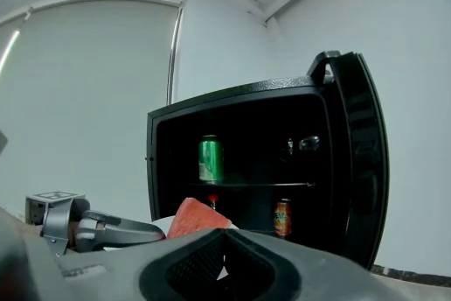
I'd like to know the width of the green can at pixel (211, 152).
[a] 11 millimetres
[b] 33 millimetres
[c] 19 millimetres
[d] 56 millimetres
[d]
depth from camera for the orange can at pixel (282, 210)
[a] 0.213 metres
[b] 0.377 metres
[b]
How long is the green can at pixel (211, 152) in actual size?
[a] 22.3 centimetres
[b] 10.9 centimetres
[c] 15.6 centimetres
[b]
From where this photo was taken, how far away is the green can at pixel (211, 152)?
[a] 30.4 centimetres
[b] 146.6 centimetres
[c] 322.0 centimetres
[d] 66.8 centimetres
[a]
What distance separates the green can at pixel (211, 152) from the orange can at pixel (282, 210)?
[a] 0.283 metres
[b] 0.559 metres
[a]
